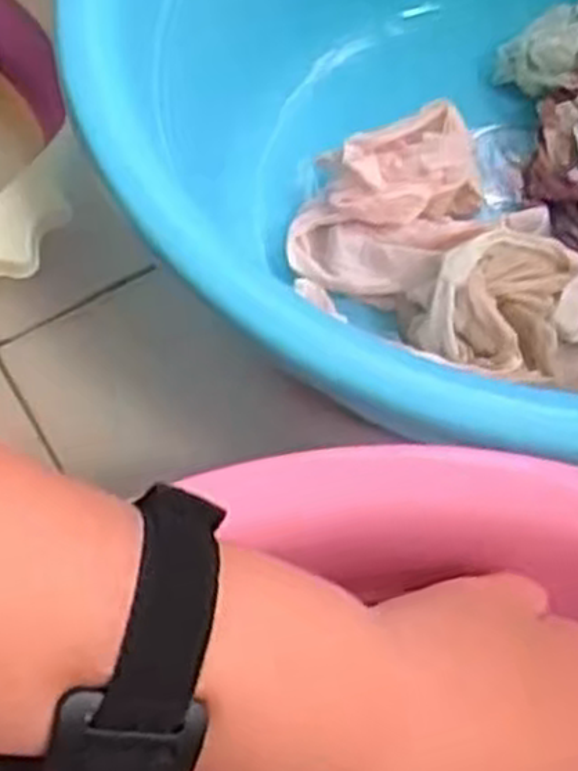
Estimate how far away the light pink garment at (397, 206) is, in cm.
58.5
